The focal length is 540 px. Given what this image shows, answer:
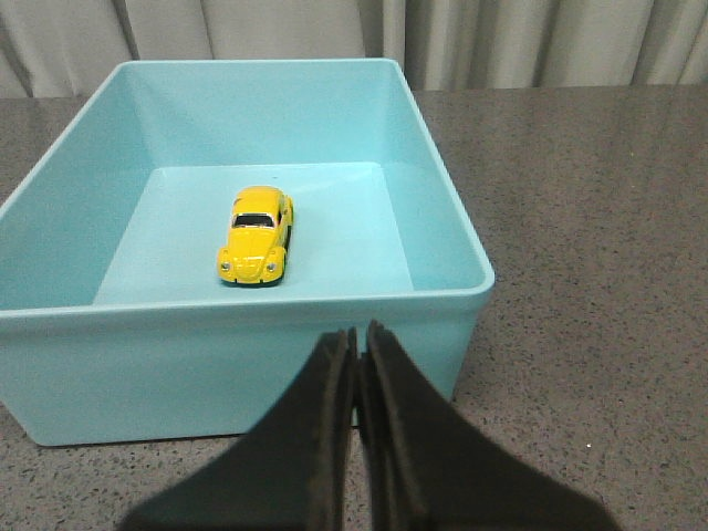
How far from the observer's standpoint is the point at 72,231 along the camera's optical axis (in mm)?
347

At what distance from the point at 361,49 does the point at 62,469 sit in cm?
54.2

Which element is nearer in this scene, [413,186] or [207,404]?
[207,404]

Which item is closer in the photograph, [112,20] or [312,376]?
[312,376]

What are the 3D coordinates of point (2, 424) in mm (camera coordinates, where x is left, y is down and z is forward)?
(192, 100, 297)

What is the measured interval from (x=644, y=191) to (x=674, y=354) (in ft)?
0.708

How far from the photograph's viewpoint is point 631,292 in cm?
39.4

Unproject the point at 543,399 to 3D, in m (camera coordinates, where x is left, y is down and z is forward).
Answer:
(-0.109, 0.092, 0.316)

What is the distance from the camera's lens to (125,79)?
0.470 metres

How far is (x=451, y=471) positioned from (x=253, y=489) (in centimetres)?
2.3

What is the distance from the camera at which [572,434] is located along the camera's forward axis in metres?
0.297

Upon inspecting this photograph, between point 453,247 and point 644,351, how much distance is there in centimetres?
15.7

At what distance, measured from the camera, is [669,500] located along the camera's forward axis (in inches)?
10.51

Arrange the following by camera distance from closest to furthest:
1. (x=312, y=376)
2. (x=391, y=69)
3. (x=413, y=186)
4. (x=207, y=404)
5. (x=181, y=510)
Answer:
(x=181, y=510) < (x=312, y=376) < (x=207, y=404) < (x=413, y=186) < (x=391, y=69)

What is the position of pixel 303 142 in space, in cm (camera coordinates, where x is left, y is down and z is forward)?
(5.0, -9.6, 52.6)

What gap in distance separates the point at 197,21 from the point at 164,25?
0.123 feet

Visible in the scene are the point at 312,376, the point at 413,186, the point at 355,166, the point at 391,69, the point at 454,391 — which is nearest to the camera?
the point at 312,376

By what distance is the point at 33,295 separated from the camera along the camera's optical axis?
0.973 feet

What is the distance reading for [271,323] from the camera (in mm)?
236

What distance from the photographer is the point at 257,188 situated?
419mm

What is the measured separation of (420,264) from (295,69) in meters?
0.227

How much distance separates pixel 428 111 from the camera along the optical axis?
66.7cm

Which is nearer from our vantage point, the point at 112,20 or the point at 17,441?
the point at 17,441
